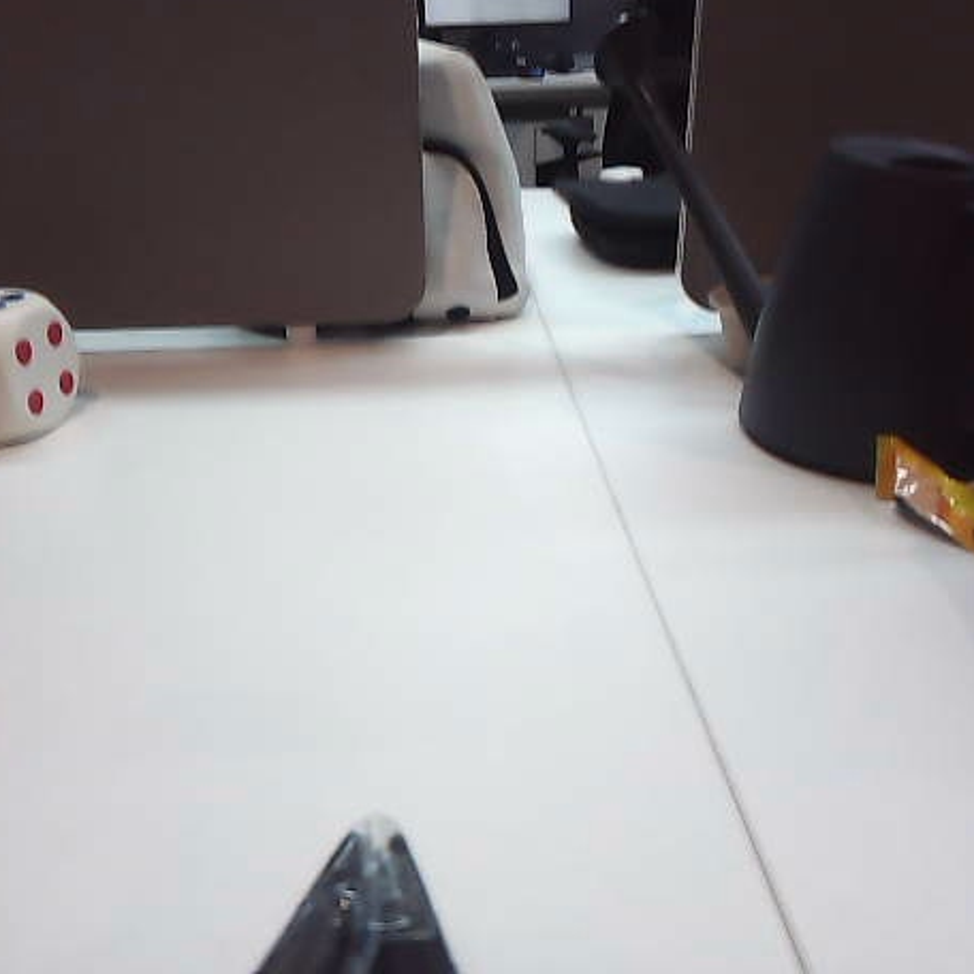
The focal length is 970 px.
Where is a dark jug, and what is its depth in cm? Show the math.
Pixel: (876, 327)
Edge pixels: (749, 434), (871, 138)
Size in the image = sqrt((871 - 749)**2 + (434 - 138)**2) = 320 px
Physical size ~ 17.6 cm
Distance from the camera = focal length * physical size / size in the image = 970 * 17.6 / 320 = 53.4 cm
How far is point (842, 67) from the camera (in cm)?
66.4
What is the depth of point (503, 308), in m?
0.822
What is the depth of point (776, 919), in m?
0.281
